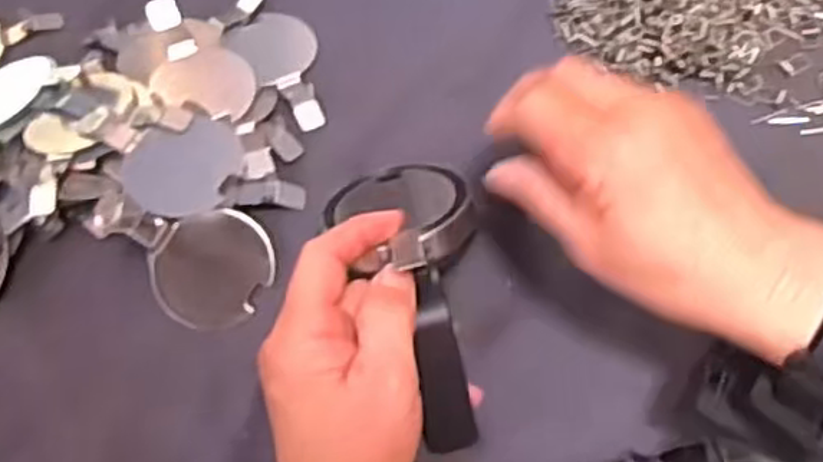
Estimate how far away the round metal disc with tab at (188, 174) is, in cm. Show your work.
Edge pixels: (119, 169), (241, 169)
Actual span ≈ 6.0 cm
Span in pixels = 241 − 119 = 122 px
Focal length ≈ 890 px
Distance = focal length × actual span / span in pixels = 890 × 6.0 / 122 = 43.8 cm
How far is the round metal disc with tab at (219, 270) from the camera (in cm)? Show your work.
Edge pixels: (147, 269), (276, 269)
Actual span ≈ 6.2 cm
Span in pixels = 276 − 147 = 129 px
Distance = focal length × actual span / span in pixels = 890 × 6.2 / 129 = 42.8 cm
